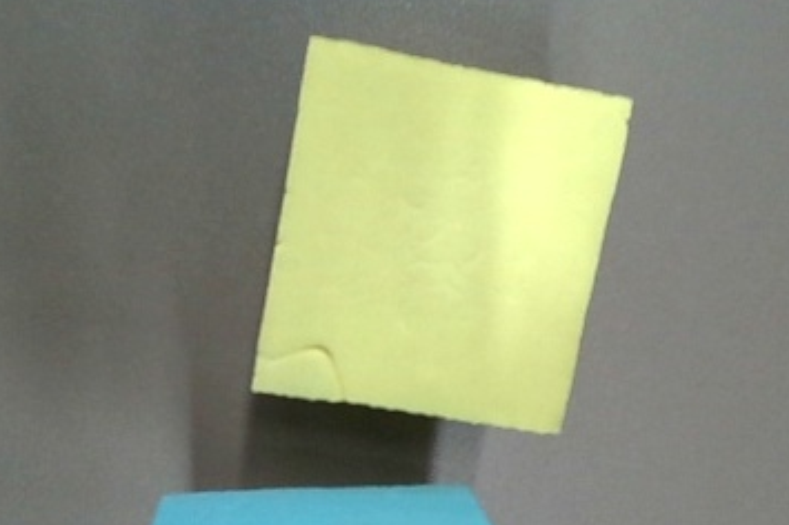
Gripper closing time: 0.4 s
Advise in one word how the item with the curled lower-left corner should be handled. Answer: Gently
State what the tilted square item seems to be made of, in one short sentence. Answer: It seems to be made of thin paper.
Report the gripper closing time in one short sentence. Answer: The gripper closing time is 0.4 s.
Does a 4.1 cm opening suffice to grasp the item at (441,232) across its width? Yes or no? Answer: No.
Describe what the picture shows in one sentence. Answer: A tilted yellow sticky note lies on a plain grey surface, with part of a blue object visible at the bottom edge.
